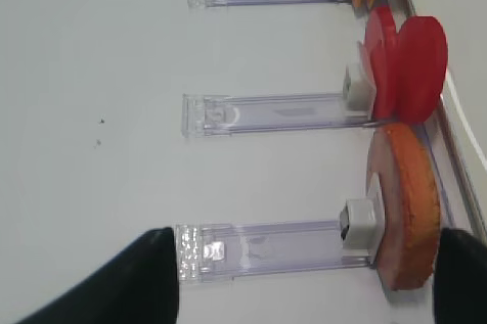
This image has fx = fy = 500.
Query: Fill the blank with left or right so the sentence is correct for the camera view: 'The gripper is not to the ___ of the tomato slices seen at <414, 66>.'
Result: right
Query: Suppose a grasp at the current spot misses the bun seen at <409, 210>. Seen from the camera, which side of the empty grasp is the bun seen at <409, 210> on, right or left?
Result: right
